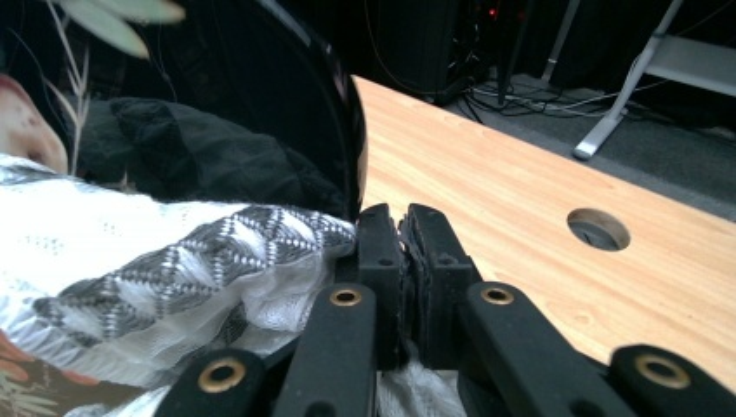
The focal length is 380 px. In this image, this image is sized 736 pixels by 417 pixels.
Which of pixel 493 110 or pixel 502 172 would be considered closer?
pixel 502 172

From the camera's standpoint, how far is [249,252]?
74mm

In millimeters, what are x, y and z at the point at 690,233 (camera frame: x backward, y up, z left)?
(-316, -21, -272)

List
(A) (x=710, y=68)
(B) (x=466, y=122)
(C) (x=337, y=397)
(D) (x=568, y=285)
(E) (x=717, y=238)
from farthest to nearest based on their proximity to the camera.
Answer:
(A) (x=710, y=68) → (B) (x=466, y=122) → (E) (x=717, y=238) → (D) (x=568, y=285) → (C) (x=337, y=397)

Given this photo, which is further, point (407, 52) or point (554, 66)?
point (554, 66)

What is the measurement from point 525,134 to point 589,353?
151.9cm

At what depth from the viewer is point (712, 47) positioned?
4.548ft

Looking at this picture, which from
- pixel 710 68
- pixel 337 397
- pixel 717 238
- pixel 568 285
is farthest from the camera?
pixel 710 68

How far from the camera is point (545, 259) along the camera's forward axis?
0.953 ft

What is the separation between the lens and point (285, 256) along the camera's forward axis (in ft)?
0.254

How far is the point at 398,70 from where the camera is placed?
1.565 meters

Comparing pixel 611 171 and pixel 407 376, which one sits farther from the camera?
pixel 611 171

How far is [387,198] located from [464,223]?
6.9 cm

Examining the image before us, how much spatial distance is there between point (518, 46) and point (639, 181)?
68.3 cm

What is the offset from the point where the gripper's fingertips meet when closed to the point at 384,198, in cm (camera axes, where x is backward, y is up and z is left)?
(-22.2, 1.5, -0.6)

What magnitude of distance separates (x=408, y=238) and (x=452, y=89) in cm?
168.1

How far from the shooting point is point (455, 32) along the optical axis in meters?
1.552

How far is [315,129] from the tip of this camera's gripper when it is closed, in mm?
40

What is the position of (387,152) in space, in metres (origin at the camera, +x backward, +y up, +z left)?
(-0.384, 0.057, -0.021)

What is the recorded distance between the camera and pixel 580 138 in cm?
159.4

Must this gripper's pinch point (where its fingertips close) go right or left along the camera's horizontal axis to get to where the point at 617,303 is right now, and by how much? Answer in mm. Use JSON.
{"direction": "right", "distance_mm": 167}

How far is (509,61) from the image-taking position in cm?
147.2

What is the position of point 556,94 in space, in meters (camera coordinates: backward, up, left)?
(-1.845, 0.559, -0.929)

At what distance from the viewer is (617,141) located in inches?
62.34

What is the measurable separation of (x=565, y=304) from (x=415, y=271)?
0.729ft

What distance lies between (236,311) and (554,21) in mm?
2139

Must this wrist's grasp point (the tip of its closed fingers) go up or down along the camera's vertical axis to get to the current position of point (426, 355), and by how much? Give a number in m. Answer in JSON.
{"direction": "down", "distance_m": 0.024}
